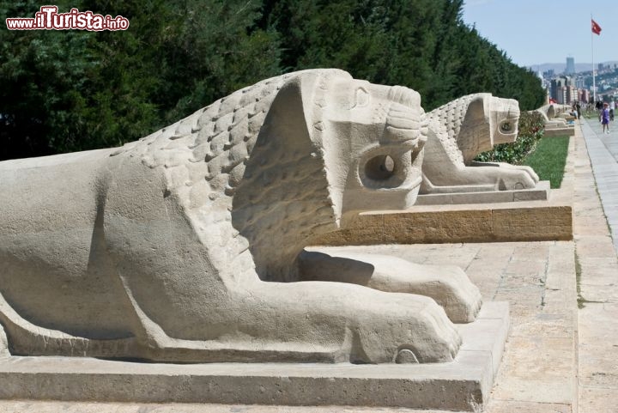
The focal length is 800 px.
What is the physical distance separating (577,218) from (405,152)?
639 cm

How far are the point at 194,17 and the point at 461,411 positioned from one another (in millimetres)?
9972

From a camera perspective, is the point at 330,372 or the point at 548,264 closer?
the point at 330,372

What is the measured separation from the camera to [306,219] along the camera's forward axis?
388 centimetres

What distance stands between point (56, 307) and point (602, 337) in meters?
3.01

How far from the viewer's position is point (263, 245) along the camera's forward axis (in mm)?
3887

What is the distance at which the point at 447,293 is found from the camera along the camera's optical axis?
4188 millimetres

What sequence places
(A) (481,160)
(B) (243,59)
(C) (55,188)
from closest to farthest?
(C) (55,188) < (B) (243,59) < (A) (481,160)

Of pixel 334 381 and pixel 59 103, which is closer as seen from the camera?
pixel 334 381

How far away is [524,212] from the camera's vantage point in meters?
8.20

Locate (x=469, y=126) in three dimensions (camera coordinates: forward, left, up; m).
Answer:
(9.47, -1.90, 0.94)

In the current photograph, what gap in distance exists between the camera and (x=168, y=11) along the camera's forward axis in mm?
11500

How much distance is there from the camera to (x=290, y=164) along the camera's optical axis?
12.1 feet

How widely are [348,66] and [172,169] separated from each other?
1424 cm

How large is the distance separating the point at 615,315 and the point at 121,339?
3081mm

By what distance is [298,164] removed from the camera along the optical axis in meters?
3.67

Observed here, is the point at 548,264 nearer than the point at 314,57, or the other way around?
the point at 548,264

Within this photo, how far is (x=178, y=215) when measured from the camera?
141 inches

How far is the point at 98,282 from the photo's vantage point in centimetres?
379

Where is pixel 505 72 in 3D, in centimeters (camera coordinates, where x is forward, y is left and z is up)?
(4359, -1067, 728)

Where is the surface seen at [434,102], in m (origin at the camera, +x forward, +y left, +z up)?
(23.95, -3.76, 3.10)

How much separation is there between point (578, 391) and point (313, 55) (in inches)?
508

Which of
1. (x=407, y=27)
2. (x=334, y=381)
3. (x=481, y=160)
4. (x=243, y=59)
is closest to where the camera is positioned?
(x=334, y=381)
